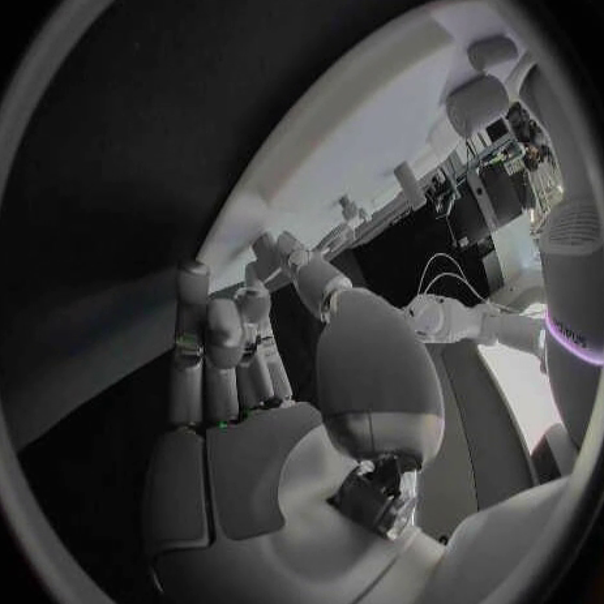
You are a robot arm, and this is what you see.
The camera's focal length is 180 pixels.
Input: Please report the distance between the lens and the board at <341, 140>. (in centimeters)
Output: I'd estimate 6.0 centimeters.
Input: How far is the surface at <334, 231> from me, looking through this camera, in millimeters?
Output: Estimated at 270 millimeters.
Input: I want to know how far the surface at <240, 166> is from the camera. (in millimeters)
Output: 70 millimeters, roughly.
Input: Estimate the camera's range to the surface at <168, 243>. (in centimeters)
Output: Close to 7.7 centimeters.
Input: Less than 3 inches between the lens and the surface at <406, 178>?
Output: No
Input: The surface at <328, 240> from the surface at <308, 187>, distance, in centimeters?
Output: Around 20.3 centimeters, point to point.
